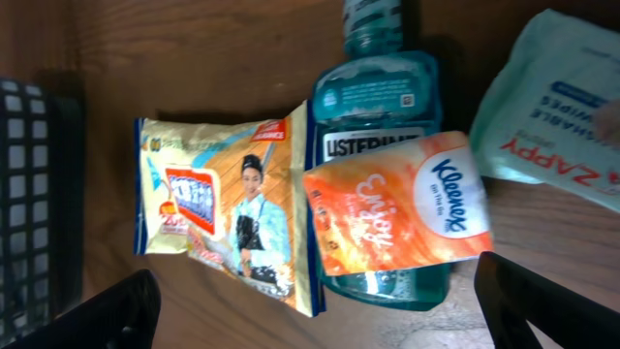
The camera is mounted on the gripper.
If this photo were flipped vertically, which side of the wipes pack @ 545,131 would the Listerine bottle @ 375,98 appear on, left or right? -> Left.
If someone behind the camera can't find the Listerine bottle @ 375,98, should I say check to the left or right of the wipes pack? -> Left.
When a scanner sweeps this picture from top to bottom, does it reach the packet @ 397,197 later than the wipes pack? -> Yes.
